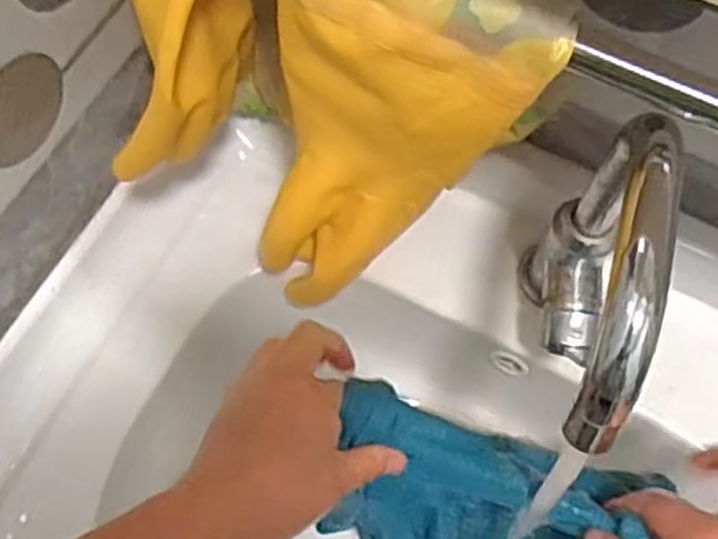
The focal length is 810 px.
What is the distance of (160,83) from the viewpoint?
419mm

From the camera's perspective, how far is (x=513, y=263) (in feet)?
1.988

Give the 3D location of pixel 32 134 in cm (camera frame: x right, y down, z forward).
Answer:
(-19.7, -8.2, 48.5)

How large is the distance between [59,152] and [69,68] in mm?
59

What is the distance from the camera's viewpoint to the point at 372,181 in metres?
0.477

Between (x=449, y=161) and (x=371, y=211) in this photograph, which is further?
(x=371, y=211)

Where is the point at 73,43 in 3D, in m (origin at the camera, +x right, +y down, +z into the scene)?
(-0.172, -0.136, 0.483)

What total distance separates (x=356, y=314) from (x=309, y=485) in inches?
9.93

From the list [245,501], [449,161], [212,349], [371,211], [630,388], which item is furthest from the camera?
[212,349]

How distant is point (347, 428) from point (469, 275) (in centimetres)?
20.7

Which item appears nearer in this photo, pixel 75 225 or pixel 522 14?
pixel 522 14

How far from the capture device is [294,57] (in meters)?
0.424

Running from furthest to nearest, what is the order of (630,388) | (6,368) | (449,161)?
(6,368)
(449,161)
(630,388)

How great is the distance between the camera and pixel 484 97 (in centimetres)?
38.3

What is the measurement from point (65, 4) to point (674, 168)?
0.339 meters

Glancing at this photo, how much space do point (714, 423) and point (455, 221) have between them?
22.9 cm

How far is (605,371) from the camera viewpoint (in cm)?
34.3

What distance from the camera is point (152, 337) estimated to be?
1.928 ft

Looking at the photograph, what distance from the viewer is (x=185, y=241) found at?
2.007 feet

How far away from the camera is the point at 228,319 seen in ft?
2.003

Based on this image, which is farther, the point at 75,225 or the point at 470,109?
the point at 75,225

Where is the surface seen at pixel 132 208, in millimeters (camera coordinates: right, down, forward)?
(-170, -46, 605)

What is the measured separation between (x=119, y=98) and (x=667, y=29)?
1.149ft
